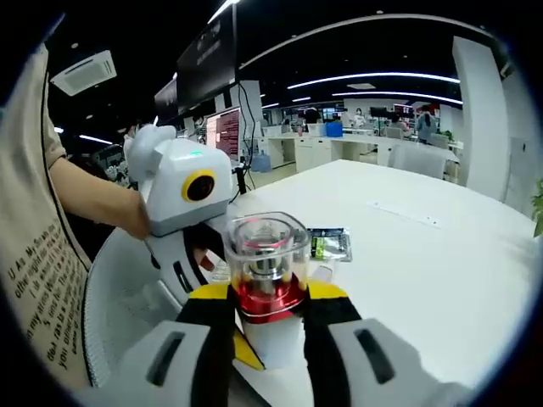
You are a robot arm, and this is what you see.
(1) Find the depth of the point at (292, 130). (Unit: m)
Solution: The point at (292, 130) has a depth from the camera of 3.96 m.
(2) What's the depth of the point at (251, 82) in this frame (m)?
Solution: Measured from the camera, the point at (251, 82) is 4.09 m away.
(3) How far from the camera would you say the point at (256, 183) is (m)?
Solution: Along the camera's viewing axis, the point at (256, 183) is 3.11 m out.
